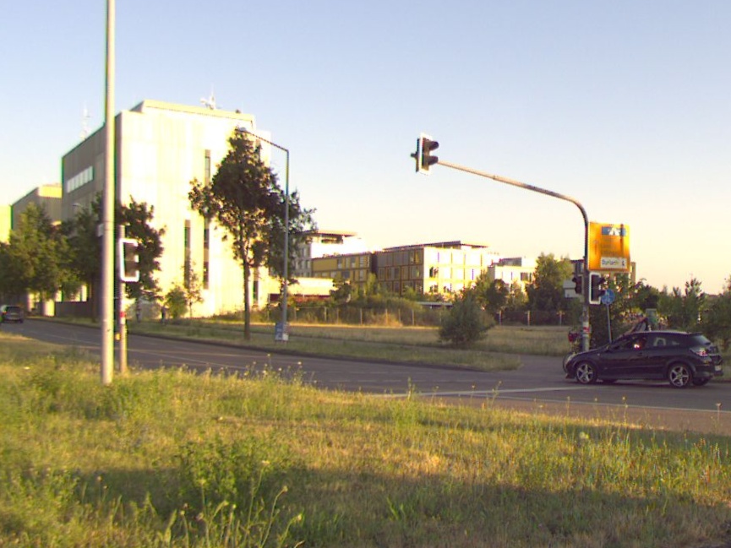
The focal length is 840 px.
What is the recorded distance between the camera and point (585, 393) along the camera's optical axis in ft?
57.0

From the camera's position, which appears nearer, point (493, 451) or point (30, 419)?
point (493, 451)

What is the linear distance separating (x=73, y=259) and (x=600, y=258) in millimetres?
64124

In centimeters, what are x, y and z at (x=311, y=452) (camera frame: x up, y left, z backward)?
(-161, 49, -794)

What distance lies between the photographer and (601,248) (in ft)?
83.9

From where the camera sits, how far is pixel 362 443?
8.60m

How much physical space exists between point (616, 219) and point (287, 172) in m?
20.7

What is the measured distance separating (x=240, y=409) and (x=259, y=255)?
108 ft

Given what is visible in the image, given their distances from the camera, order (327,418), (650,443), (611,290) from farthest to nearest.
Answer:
(611,290), (327,418), (650,443)

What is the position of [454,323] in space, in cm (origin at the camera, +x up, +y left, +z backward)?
(-231, -435, -4041)

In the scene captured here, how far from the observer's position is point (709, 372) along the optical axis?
771 inches

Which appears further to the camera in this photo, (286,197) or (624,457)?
(286,197)

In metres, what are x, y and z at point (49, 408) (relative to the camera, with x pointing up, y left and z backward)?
(-1.73, 4.13, -11.77)

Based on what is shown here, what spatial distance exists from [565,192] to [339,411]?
16149 millimetres

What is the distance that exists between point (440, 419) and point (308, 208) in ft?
117

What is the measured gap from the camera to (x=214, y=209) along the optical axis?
4487 cm

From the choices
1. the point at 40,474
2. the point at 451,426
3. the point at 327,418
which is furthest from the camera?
the point at 327,418

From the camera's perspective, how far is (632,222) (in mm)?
25736

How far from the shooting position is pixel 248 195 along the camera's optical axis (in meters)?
46.2

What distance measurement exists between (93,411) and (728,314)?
24742mm

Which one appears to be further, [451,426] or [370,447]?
[451,426]

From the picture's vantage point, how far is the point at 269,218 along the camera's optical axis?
48.0 meters

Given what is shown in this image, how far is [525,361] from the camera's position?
1170 inches
